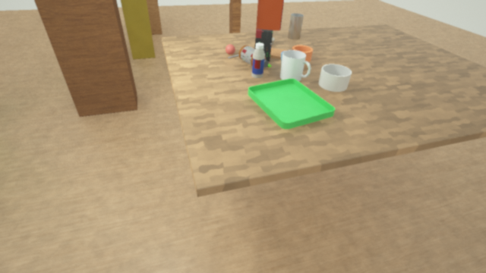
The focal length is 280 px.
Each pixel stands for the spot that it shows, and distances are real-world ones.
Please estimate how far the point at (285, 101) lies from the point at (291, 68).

about 0.177 m

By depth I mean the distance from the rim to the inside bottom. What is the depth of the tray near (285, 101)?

about 0.021 m

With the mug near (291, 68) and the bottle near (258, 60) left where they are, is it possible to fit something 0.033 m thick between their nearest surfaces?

yep

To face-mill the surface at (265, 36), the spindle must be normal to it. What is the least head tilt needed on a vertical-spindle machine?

about 90°

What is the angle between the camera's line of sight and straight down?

about 52°

